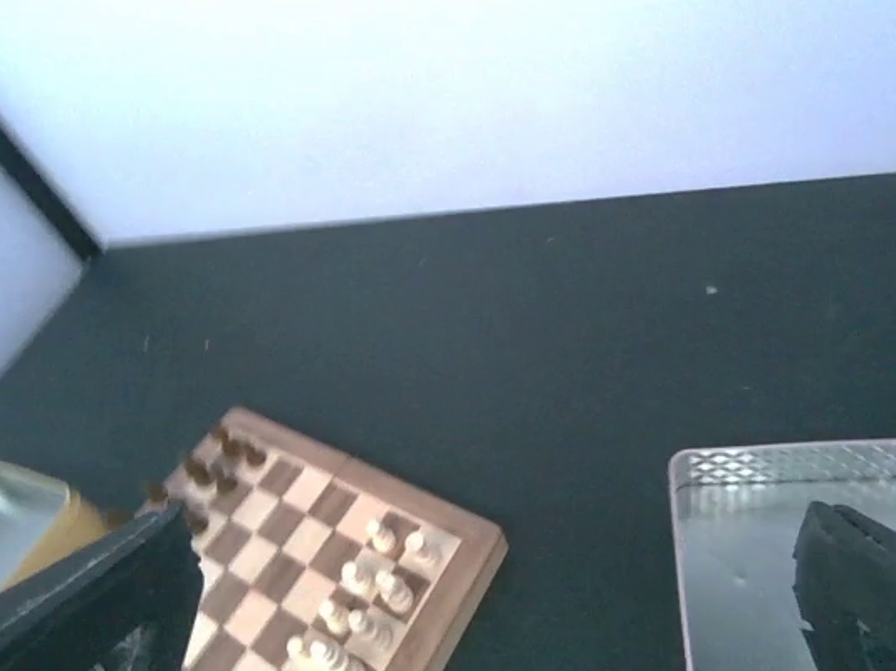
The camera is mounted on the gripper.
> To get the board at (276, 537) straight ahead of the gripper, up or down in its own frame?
down
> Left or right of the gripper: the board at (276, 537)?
left
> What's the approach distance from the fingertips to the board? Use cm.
28.8
